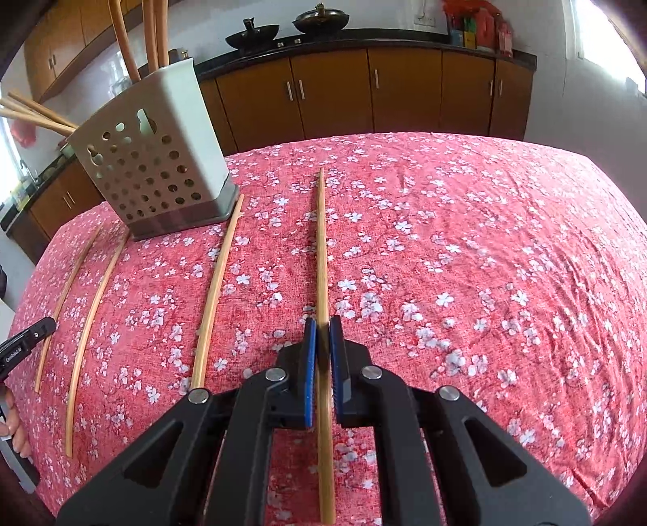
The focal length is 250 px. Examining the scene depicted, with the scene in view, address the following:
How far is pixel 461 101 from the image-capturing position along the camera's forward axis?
3.439ft

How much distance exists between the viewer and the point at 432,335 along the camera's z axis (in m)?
0.119

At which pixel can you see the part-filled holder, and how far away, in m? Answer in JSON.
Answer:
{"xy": [158, 178], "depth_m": 0.168}

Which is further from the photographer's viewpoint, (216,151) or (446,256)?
(216,151)

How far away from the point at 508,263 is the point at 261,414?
0.171 meters

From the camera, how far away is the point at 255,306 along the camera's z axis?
0.482 feet

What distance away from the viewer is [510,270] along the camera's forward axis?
13.5 centimetres

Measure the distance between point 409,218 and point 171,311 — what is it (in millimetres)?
188

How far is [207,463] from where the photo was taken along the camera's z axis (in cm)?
4.8

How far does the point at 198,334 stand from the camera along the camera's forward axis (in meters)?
0.139

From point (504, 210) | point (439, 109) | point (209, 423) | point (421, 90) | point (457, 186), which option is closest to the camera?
point (209, 423)

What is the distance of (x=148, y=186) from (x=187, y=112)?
7.6 cm

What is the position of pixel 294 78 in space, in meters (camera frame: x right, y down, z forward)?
(-0.140, -0.895, 0.967)

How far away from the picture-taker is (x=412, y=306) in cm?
13.2

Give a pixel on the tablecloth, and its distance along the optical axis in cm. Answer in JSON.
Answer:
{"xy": [485, 263], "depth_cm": 14.3}

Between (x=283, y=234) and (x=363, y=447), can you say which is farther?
(x=283, y=234)

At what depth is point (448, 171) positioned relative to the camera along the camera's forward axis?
8.62 inches

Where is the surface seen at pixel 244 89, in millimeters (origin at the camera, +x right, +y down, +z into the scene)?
(-391, -860, 976)

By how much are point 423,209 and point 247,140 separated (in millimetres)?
1287
